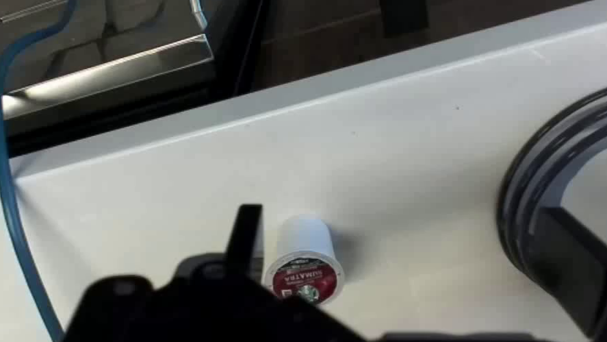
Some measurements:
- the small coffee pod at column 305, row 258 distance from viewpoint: 295 millimetres
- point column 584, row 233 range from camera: 137 millimetres
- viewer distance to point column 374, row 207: 331 millimetres
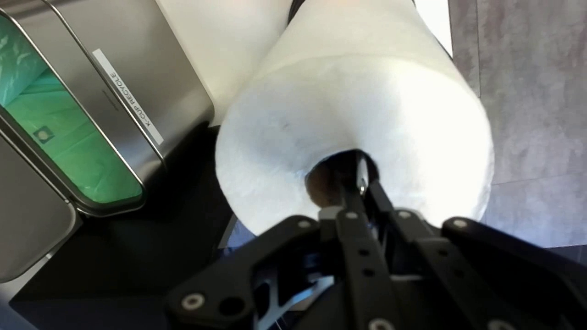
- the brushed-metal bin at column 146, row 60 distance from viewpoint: 421 millimetres
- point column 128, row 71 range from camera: 392 millimetres
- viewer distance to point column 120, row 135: 367 millimetres
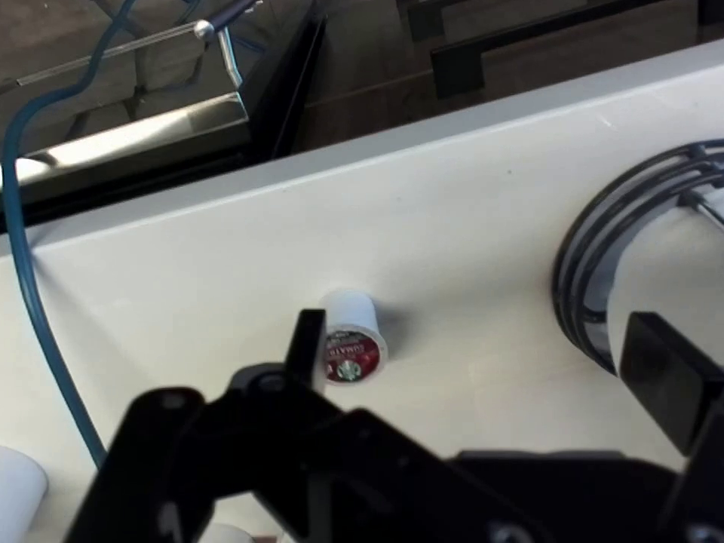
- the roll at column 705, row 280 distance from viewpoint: 248 millimetres
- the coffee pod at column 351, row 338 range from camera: 306 millimetres
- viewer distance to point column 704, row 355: 129 millimetres
